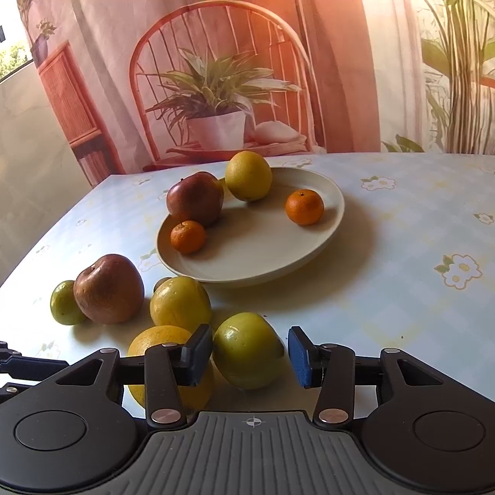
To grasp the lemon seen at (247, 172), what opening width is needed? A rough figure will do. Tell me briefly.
Something like 2 inches.
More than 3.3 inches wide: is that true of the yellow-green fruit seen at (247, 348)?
no
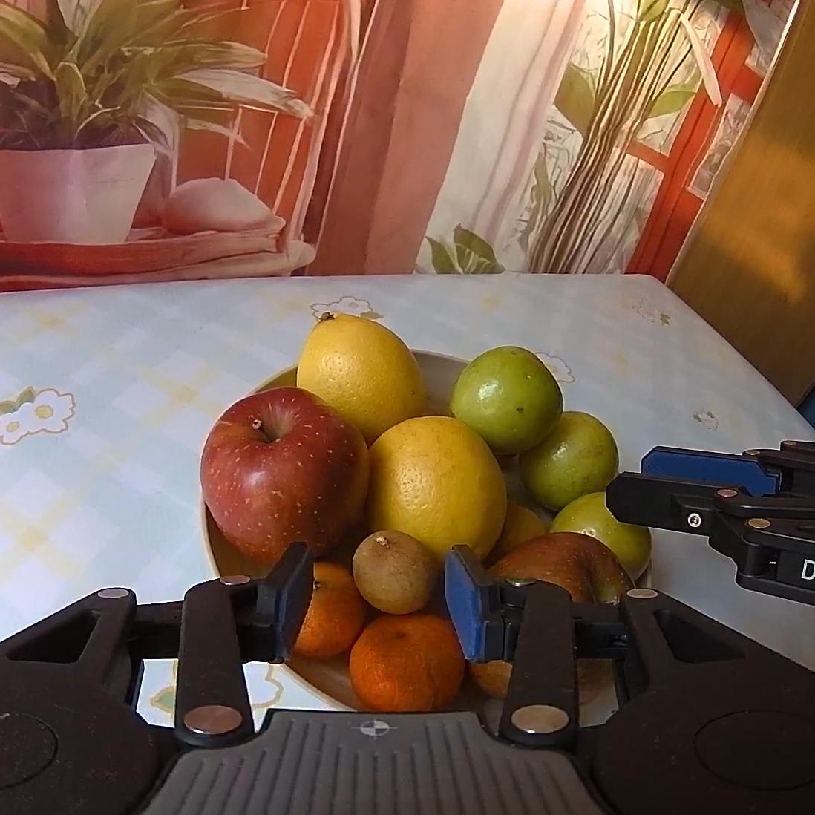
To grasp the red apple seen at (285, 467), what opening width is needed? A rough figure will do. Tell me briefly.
Something like 2 inches.
